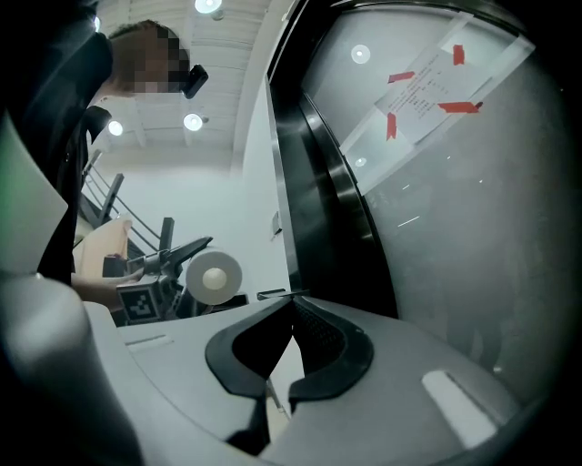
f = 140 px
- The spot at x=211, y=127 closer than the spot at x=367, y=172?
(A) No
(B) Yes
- (A)
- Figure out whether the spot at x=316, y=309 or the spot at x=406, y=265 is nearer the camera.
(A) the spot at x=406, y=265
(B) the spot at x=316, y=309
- (B)
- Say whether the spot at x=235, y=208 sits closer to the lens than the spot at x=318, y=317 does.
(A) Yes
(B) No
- (B)
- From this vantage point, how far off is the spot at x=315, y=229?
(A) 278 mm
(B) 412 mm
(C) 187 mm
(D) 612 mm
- (B)
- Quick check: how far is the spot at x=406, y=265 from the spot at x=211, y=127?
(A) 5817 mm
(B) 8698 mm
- (A)
